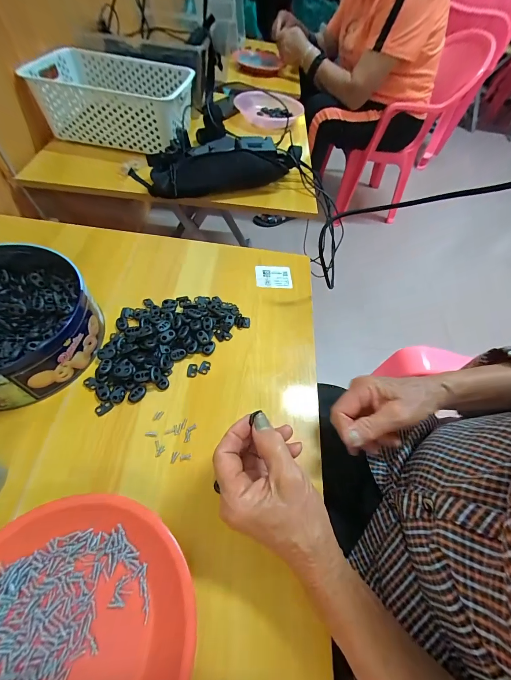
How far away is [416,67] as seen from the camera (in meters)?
0.919

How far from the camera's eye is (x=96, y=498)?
0.848ft

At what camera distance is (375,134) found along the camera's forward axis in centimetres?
109.3

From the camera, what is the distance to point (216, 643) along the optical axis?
9.13 inches

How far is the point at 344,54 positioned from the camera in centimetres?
102.6

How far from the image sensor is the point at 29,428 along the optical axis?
0.342 meters

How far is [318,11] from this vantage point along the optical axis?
1623 millimetres

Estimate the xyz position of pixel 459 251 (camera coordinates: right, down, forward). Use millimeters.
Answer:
(940, -405, 1311)

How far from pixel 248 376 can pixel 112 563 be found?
8.97 inches

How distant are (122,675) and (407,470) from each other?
1.022 feet

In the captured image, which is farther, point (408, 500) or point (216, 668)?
point (408, 500)

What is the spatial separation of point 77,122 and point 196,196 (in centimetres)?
32.0

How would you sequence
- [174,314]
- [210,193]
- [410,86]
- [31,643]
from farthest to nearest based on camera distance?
[410,86]
[210,193]
[174,314]
[31,643]

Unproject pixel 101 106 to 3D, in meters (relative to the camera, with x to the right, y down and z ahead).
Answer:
(-0.310, -0.469, 0.573)

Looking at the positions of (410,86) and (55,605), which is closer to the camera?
(55,605)

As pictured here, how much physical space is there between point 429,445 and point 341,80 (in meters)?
1.156

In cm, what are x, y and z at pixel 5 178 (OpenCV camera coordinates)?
(-47.1, -30.5, 53.7)

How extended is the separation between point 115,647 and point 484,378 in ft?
1.397

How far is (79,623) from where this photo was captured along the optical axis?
228mm

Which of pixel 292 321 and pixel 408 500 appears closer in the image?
pixel 408 500

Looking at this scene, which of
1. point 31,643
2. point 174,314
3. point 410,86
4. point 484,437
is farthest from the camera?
point 410,86

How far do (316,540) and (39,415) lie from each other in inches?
13.55

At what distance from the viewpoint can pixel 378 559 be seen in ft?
0.999
